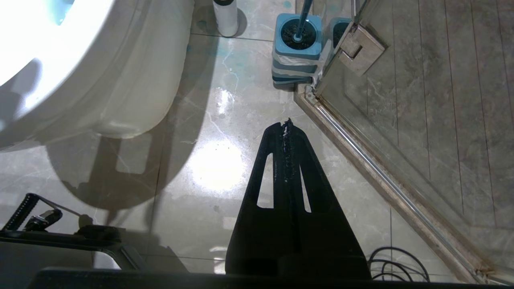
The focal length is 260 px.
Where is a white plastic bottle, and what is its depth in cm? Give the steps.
Position in the image: (225, 16)
Opposite edges: (216, 18), (237, 17)
Size in the image = √((237 - 216)² + (18 - 17)²) = 21 px
Actual size ≈ 5.5 cm
Depth = focal length · actual size / size in the image = 260 · 5.5 / 21 = 68.1 cm
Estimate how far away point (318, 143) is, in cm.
64.1
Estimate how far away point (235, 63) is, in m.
0.704
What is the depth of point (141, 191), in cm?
62.0
